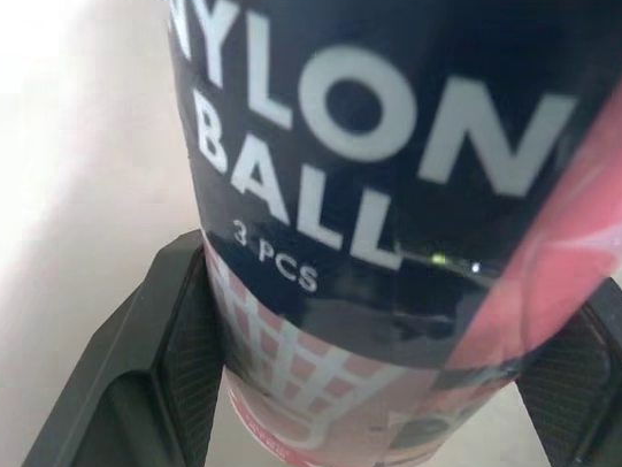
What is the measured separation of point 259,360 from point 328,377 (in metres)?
0.01

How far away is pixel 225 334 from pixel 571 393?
0.171 feet

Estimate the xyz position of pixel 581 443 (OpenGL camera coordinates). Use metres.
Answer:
(0.038, -0.030, -0.063)

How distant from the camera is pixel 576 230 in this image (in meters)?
0.05

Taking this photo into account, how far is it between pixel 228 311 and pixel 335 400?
0.065 feet

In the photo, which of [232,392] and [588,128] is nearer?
[588,128]

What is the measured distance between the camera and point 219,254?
0.06m

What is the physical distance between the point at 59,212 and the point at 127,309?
70mm

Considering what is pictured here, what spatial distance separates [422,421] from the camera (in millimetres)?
67

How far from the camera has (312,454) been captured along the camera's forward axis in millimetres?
77

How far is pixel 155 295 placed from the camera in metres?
0.07

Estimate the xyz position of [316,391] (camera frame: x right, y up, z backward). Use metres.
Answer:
(0.001, -0.022, -0.064)

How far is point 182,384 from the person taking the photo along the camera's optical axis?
6.2 centimetres

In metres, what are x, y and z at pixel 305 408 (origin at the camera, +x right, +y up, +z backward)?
(-0.001, -0.026, -0.068)

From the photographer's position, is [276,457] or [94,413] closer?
[94,413]

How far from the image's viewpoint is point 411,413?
0.07 m

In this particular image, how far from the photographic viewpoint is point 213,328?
7.4 cm

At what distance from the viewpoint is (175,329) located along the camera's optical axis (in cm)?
6.1

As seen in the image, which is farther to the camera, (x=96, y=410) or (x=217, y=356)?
(x=217, y=356)
